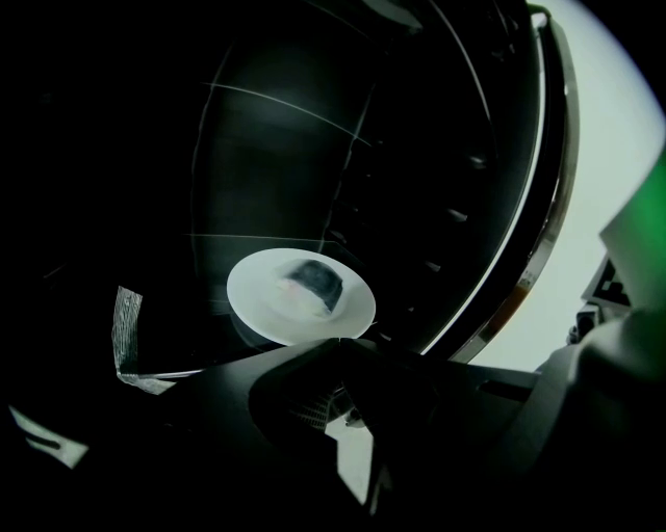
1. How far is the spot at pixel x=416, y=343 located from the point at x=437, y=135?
Roughly 294 mm
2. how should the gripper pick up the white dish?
Grip it gently by the rim and keep it level so whatever is on it doesn't slide off.
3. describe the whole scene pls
It's a dark, wide-angle wrist view with the black gripper at the bottom. A round white dish holding something dark sits near the middle on a black area crossed by thin lines. A curved shiny edge and a bright pale area are on the right, with a blurry patch of green at the far edge.
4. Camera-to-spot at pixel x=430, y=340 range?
Roughly 186 mm
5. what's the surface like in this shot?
It's very dark, nearly black, with a few thin pale lines running across it.
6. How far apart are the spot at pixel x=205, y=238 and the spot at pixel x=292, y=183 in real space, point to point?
Roughly 183 mm
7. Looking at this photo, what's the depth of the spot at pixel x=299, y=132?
Roughly 214 mm
